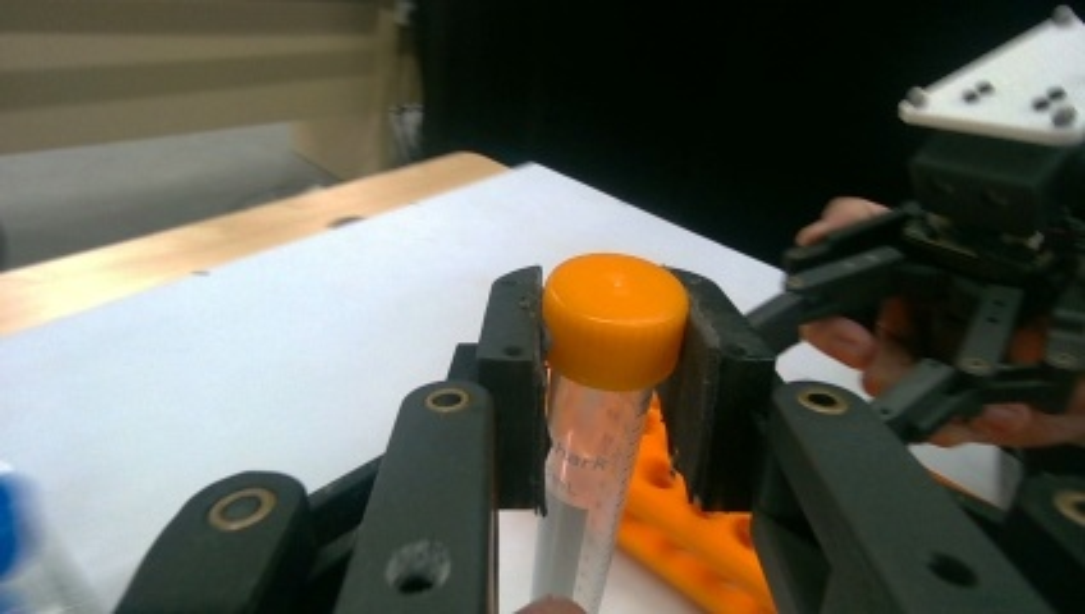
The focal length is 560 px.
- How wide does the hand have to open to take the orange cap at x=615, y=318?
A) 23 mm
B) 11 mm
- A) 23 mm
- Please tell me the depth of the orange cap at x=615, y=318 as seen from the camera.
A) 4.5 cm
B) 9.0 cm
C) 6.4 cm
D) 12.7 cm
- B) 9.0 cm
